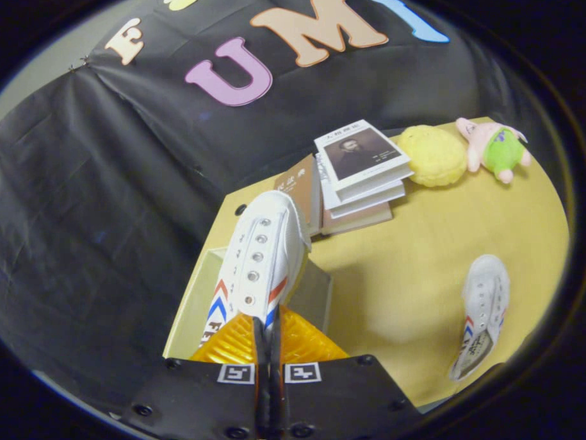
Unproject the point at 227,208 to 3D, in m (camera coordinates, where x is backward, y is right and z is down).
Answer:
(-0.771, -0.250, -0.050)

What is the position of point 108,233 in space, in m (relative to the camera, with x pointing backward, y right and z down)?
(-0.533, -0.650, 0.048)

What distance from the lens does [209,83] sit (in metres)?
0.598

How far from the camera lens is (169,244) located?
0.721m

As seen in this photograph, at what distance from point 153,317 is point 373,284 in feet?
2.494

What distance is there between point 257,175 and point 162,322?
2.631 ft

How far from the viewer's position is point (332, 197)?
423 mm

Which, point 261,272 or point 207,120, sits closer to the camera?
point 261,272

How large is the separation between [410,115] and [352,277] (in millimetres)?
706

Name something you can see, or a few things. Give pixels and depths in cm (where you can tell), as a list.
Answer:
- yellow cushion (434, 154): 33.8 cm
- yellow table (405, 276): 32.0 cm
- plush toy (495, 147)
- white shoe (255, 265): 14.3 cm
- clear storage box (191, 301)

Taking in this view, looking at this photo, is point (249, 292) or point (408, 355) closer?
point (249, 292)

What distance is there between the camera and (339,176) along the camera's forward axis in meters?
0.401

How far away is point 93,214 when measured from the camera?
1.611 feet

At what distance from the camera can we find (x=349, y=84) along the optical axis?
1.915 feet

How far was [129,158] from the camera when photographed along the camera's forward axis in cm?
62.4

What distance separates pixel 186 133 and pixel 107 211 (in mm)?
495

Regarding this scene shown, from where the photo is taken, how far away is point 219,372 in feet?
0.196
